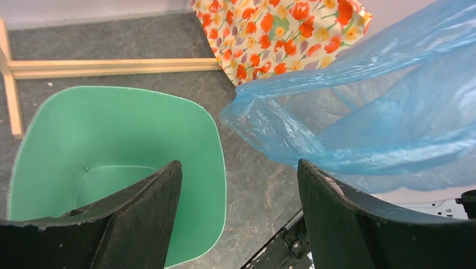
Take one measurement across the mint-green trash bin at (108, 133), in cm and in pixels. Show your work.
Actual size ≈ 22.1 cm
Edges: (25, 137), (225, 197)
Size in pixels = √((225 − 25)² + (197 − 137)²) = 209 px
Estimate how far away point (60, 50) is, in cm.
54.9
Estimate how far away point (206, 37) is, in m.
0.776
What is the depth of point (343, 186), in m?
0.100
